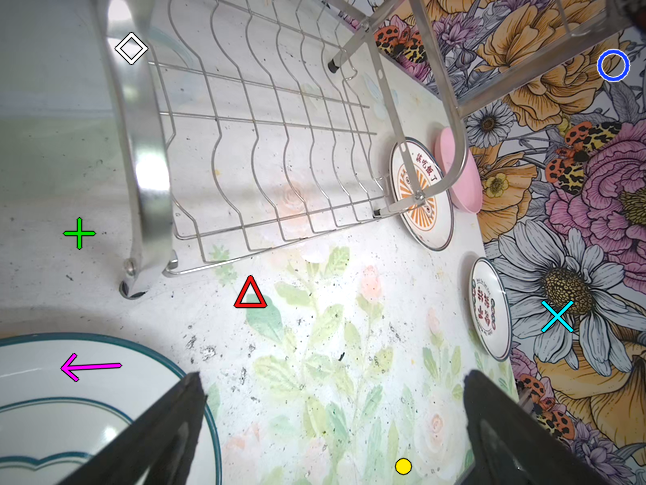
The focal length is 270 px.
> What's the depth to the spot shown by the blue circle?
547mm.
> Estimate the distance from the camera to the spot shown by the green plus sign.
195mm.
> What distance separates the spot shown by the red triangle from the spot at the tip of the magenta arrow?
127mm.
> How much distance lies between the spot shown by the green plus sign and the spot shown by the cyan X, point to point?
852mm.
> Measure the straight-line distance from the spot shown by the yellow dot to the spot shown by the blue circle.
838mm.
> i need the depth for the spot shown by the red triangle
262mm.
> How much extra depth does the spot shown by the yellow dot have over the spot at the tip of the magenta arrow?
163mm.
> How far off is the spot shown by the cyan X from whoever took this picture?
619mm.
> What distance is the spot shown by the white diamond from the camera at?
93mm.
